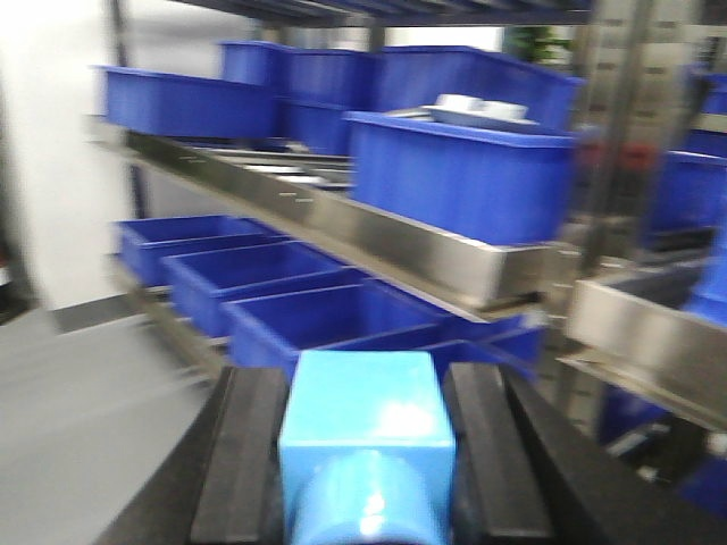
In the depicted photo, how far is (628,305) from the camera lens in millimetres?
665

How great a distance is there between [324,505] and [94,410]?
2.15m

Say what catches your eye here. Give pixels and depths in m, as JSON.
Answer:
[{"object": "light blue block", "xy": [366, 410], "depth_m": 0.100}]

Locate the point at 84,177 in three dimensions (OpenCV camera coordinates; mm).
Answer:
(-978, -270, 1986)

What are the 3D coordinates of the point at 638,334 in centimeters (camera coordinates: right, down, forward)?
(32.3, 9.4, 65.7)

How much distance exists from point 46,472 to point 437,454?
1.97m

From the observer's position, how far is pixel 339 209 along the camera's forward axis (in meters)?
0.95

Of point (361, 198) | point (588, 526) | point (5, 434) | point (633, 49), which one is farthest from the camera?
point (5, 434)

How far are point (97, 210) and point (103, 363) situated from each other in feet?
2.01

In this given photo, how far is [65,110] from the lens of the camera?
190.3 cm

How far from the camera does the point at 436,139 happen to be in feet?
2.65

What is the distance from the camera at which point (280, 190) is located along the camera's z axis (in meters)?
1.09

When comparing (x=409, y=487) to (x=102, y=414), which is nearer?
(x=409, y=487)

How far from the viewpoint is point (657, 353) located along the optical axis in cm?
63.3

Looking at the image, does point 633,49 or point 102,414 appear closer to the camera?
point 633,49

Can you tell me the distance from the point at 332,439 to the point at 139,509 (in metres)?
0.03

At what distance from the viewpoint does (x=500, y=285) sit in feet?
2.53

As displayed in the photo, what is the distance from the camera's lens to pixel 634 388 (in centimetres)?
67.3
